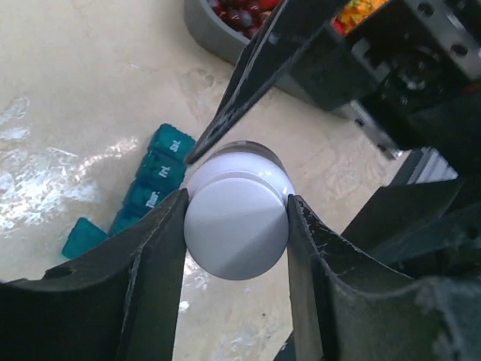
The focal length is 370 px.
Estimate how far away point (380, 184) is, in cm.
56.5
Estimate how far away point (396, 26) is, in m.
0.15
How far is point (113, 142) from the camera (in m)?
0.34
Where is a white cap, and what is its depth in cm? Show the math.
Location: (239, 189)
Endpoints: (228, 278), (245, 152)
Span in the image = sqrt((245 - 228)**2 + (278 - 152)**2) = 127 px
Actual span ~ 4.9 cm
Depth = focal length * actual span / span in the image = 370 * 4.9 / 127 = 14.3 cm
